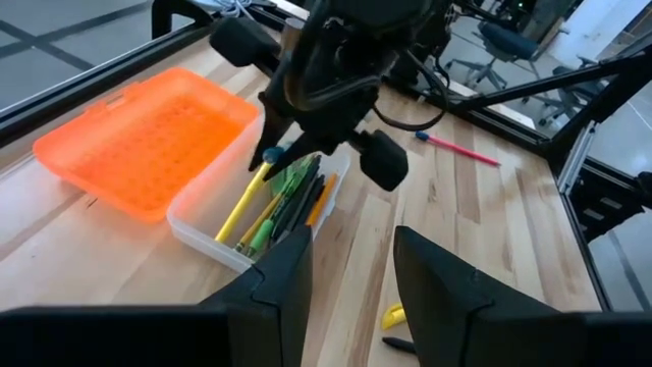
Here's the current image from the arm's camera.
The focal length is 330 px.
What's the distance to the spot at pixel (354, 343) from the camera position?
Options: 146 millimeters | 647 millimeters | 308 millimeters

308 millimeters

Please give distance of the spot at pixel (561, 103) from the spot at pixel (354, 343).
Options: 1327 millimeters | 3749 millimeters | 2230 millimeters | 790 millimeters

3749 millimeters

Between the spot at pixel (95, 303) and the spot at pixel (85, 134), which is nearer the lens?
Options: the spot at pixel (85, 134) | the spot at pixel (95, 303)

the spot at pixel (95, 303)

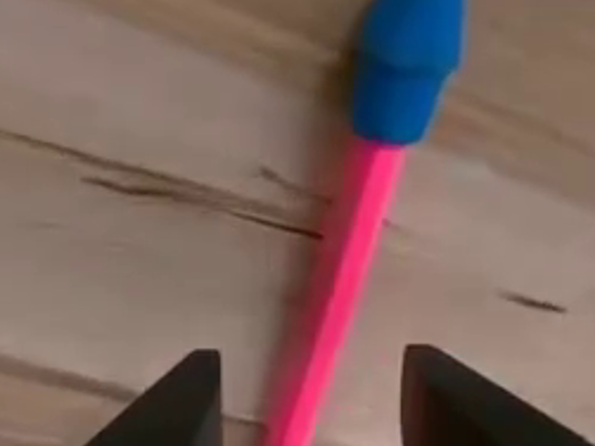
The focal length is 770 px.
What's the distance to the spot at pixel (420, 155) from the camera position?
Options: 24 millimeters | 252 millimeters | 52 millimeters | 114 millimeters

114 millimeters

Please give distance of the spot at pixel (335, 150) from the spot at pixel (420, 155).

13 millimeters.

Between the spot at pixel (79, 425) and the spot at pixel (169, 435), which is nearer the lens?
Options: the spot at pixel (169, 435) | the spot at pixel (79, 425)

the spot at pixel (169, 435)

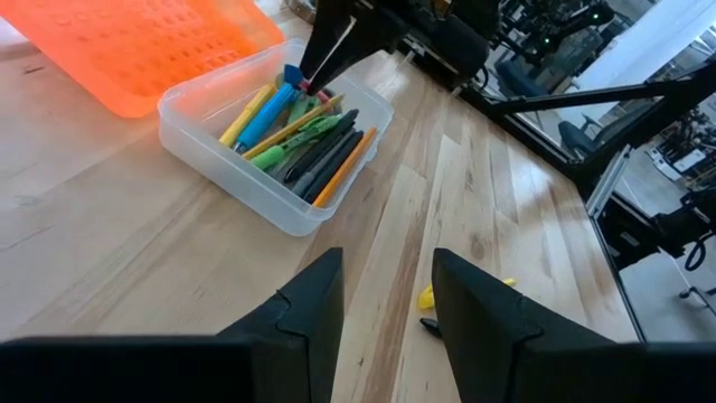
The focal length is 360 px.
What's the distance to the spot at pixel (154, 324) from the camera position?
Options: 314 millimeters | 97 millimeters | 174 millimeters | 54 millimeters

174 millimeters

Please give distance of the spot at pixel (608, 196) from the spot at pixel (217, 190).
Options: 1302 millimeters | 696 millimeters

696 millimeters

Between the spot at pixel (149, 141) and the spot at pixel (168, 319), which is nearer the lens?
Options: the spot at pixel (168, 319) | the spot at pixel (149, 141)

the spot at pixel (168, 319)

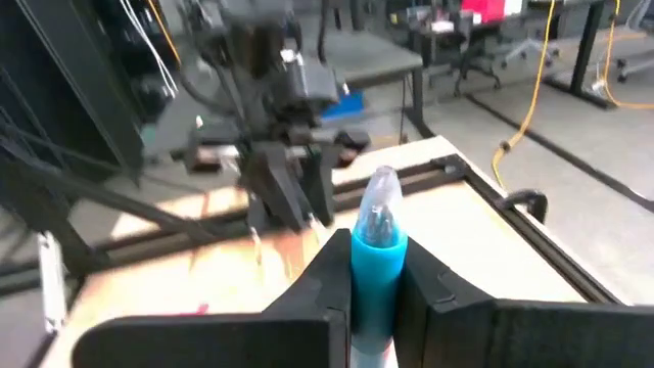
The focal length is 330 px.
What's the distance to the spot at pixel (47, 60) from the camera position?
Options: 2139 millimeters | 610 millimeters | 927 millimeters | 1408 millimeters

2139 millimeters

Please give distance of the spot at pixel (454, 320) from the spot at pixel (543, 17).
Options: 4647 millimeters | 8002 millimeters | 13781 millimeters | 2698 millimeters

2698 millimeters

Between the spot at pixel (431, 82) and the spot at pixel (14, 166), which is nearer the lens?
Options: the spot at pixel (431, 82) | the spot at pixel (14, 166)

the spot at pixel (14, 166)

